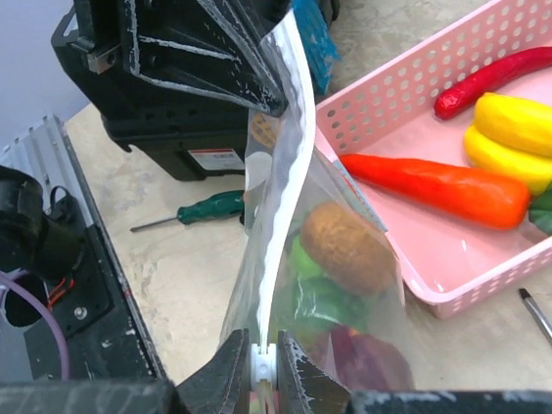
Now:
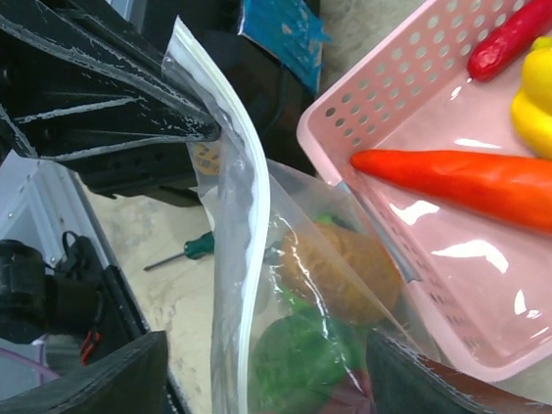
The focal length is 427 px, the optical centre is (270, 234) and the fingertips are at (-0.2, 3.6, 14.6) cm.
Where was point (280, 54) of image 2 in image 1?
[308, 55]
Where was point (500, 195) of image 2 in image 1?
[452, 190]
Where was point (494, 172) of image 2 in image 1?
[448, 175]
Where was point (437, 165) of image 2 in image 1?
[407, 168]
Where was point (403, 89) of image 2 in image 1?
[386, 111]
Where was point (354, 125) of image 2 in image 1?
[345, 131]
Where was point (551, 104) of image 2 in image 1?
[492, 131]
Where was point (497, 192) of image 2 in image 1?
[450, 188]
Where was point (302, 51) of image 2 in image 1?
[321, 60]
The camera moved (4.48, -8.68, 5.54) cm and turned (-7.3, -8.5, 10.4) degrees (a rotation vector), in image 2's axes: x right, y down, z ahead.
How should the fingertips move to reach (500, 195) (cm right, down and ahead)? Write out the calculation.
Same point in image 1: (452, 190)
Lens distortion: small
Without the rotation = (452, 190) rotated by (7.3, 8.5, -10.4) degrees = (521, 86)
Disparity in y = 86 - 195 = -109 px
Pixels from centre = 86 - 234 = -148 px
Depth = (focal length * move down - pixels from centre * move ahead) / disparity = (427 * (-8.68) - (-148) * 5.54) / (-109) = (-3706.36 - (-819.92)) / (-109) = -2886.44 / (-109) = 26.5 cm
Right of the camera = (x - centre x) * depth / focal length = (500 - 270) * 26.5 / 427 = 14.3 cm
Down from the camera = (y - centre y) * depth / focal length = (195 - 234) * 26.5 / 427 = -2.4 cm
From the fingertips = (right, down, depth) - fingertips = (14.3, -2.4, 26.5) - (-0.2, 3.6, 14.6) = (14.5, -6.0, 11.9) cm
Would closing now pinch that exact spot? no
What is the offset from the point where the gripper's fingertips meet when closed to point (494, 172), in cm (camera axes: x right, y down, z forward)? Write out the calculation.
Same point in image 1: (448, 175)
Lens distortion: small
Without the rotation = (448, 175) rotated by (7.3, 8.5, -10.4) degrees = (514, 70)
Disparity in y = 70 - 172 = -102 px
Pixels from centre = 70 - 234 = -164 px
Depth = (focal length * move down - pixels from centre * move ahead) / disparity = (427 * (-8.68) - (-164) * 5.54) / (-102) = (-3706.36 - (-908.56)) / (-102) = -2797.8 / (-102) = 27.4 cm
Right of the camera ~ 14.5 cm
Down from the camera ~ -4.0 cm
From the fingertips = (right, down, depth) - fingertips = (14.5, -4.0, 27.4) - (-0.2, 3.6, 14.6) = (14.7, -7.6, 12.8) cm
Would closing now pinch that exact spot? no
